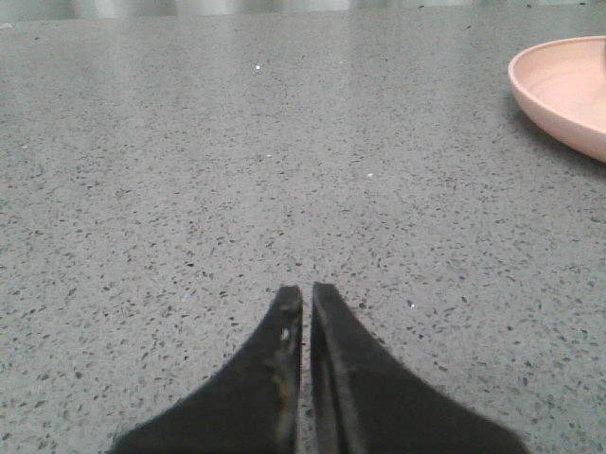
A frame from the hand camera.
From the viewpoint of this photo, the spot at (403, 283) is 0.19 m away.
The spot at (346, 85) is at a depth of 0.38 m.
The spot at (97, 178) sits 0.27 m from the camera.
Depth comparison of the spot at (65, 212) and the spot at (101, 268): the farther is the spot at (65, 212).
